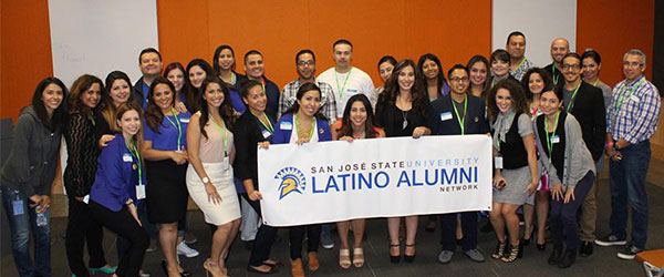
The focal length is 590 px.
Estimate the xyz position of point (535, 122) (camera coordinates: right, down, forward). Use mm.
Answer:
(1525, -120, 4395)

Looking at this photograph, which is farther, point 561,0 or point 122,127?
point 561,0

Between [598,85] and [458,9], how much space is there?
8.64 feet

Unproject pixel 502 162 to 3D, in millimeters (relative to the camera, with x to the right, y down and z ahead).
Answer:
(1286, 179, 4402)

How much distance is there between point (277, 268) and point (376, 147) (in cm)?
122

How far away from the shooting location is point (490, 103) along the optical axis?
4.46 m

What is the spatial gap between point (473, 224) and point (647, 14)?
489 centimetres

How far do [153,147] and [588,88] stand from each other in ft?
10.8

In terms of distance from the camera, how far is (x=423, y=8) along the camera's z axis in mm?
7172

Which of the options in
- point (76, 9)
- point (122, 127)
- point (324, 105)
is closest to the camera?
point (122, 127)

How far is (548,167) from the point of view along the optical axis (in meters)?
4.39

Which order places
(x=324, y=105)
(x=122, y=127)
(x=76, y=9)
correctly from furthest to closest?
1. (x=76, y=9)
2. (x=324, y=105)
3. (x=122, y=127)

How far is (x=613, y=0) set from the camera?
24.7 ft

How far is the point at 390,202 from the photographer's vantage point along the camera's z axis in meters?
4.30

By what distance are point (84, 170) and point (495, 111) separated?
2.94 metres

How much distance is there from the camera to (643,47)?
775cm

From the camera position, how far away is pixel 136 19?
6.56 m

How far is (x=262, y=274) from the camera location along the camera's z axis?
4418mm

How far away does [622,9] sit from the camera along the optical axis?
757 cm

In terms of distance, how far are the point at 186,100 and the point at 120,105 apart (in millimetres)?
652

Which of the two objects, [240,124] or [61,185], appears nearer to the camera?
[240,124]

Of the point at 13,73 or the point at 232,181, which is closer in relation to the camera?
the point at 232,181

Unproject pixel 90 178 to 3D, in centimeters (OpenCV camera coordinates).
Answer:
(-157, 26, 380)
